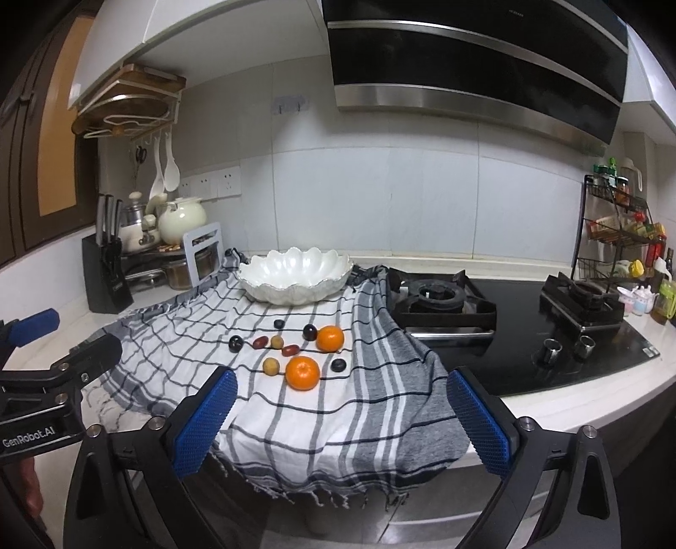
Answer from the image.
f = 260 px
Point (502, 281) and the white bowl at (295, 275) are 598 mm apart.
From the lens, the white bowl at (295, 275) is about 705 mm away.
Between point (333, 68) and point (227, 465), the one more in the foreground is point (227, 465).
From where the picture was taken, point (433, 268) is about 731 mm away.
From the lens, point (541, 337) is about 397 mm away.
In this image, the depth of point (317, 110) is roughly 593 mm.
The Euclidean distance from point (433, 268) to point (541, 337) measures 390 mm.
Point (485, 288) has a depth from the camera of 615 mm.
